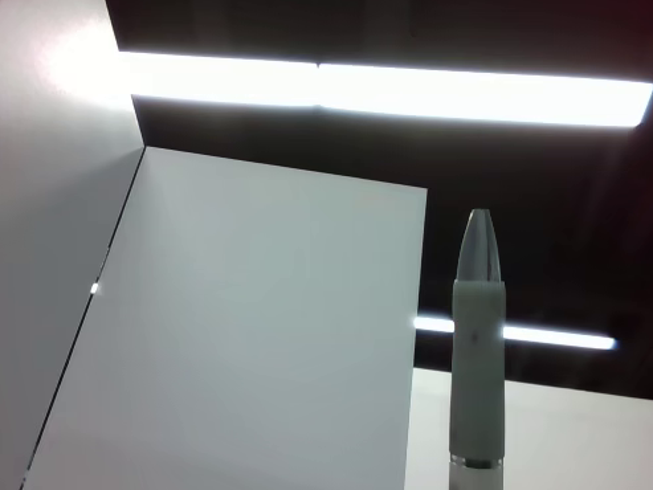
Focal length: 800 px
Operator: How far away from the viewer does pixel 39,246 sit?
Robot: I'd say 83.2cm.
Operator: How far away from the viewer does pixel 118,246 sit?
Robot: I'd say 104.2cm.
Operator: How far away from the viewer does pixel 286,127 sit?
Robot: I'd say 387.7cm.
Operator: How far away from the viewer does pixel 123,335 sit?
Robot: I'd say 96.9cm.
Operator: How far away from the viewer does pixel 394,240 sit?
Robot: I'd say 107.0cm.
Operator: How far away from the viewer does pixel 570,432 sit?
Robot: I'd say 326.2cm.
